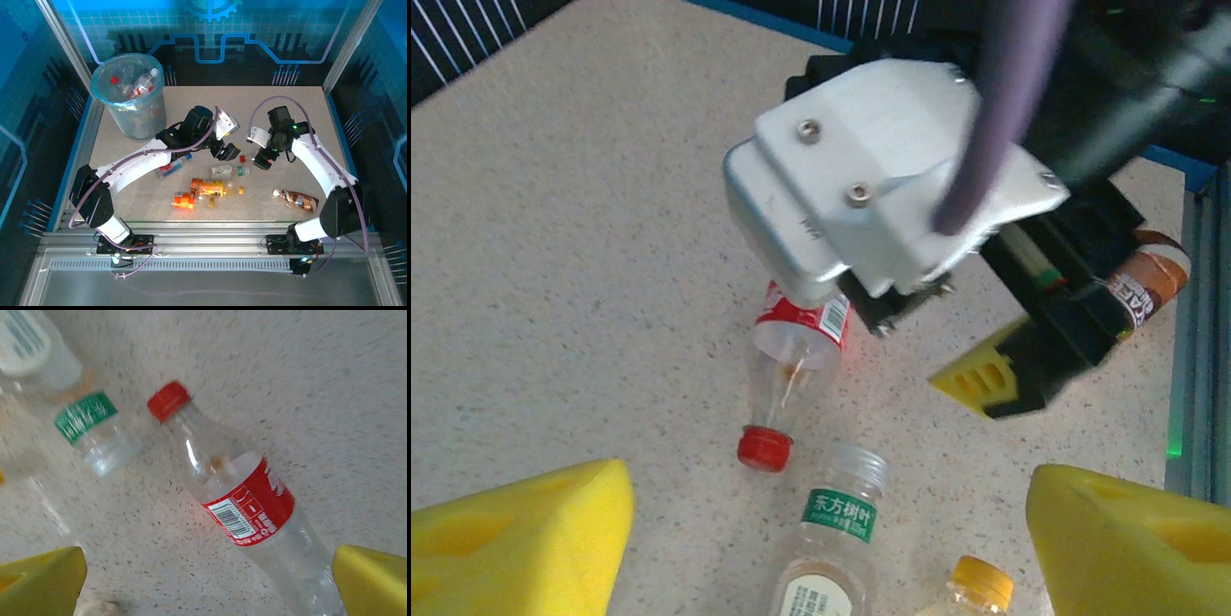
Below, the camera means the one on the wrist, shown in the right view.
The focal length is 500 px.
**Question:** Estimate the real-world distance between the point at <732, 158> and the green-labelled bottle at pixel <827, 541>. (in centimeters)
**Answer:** 21.0cm

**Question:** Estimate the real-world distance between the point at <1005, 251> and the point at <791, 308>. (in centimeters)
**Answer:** 18.1cm

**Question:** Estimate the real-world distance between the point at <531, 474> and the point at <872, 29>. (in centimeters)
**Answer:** 55.5cm

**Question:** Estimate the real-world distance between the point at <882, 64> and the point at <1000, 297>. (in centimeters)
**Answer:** 30.7cm

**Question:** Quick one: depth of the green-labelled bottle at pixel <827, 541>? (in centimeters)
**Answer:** 25.9cm

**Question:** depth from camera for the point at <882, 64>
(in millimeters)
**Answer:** 132mm

